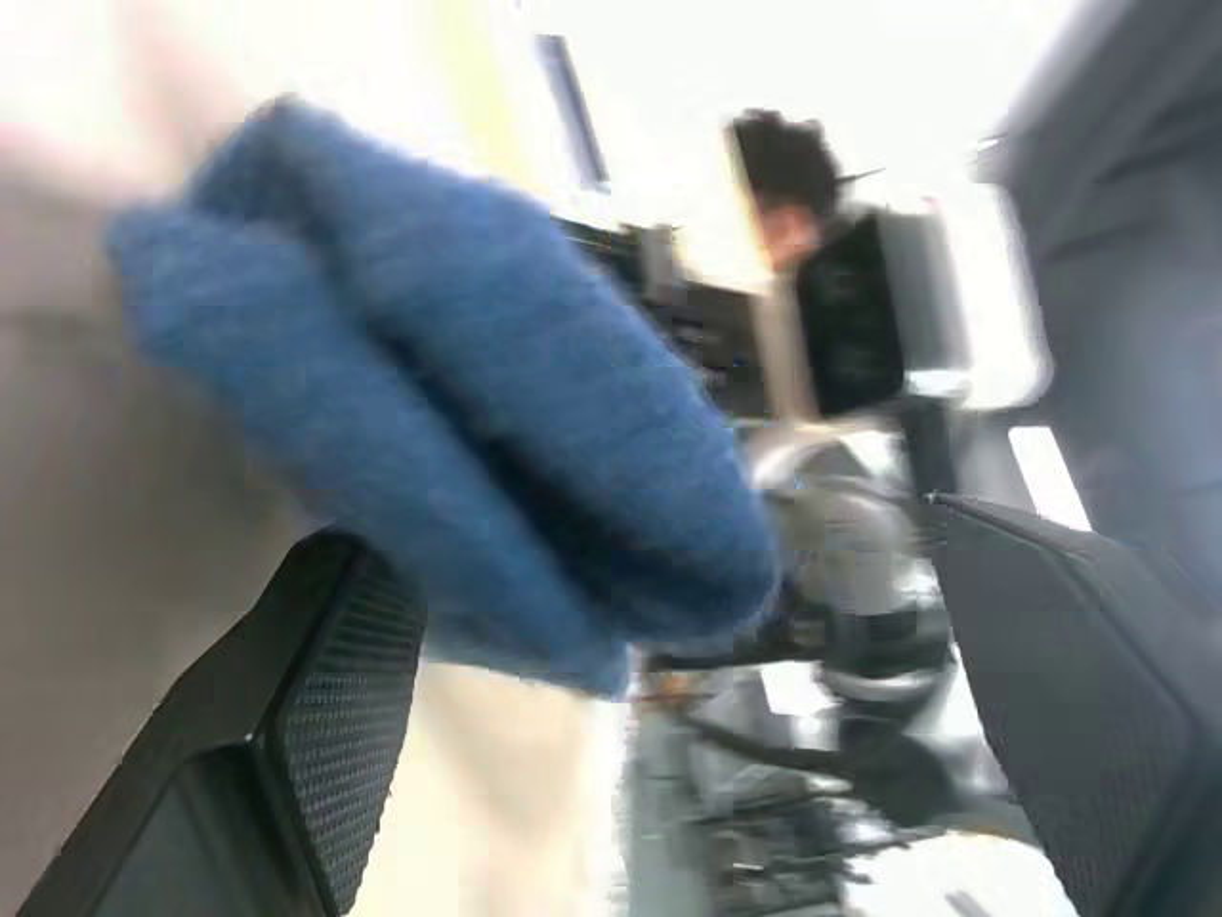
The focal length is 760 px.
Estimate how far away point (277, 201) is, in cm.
7.6
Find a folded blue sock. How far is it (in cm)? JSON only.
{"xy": [476, 421], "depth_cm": 7.4}
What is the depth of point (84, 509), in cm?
7.4
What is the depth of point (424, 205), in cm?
7.0
